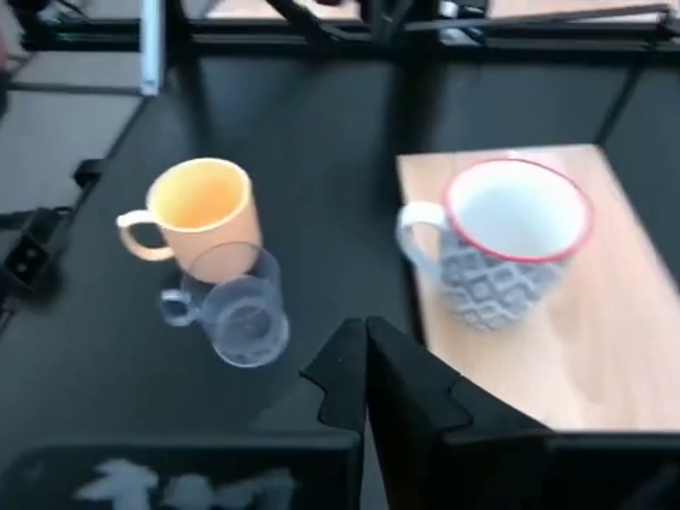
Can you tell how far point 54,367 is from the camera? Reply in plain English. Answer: Judging by eye, point 54,367 is 38.9 centimeters from the camera.
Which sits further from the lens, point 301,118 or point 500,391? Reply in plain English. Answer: Of point 500,391 and point 301,118, the more distant from the viewpoint is point 301,118.
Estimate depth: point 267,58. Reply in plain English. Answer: Along the camera's viewing axis, point 267,58 is 67.0 centimeters out.
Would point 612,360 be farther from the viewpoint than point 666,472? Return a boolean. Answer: true
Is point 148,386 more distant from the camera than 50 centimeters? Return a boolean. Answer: false
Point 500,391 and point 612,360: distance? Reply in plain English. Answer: The estimated distance from point 612,360 to point 500,391 is 8.9 centimeters.
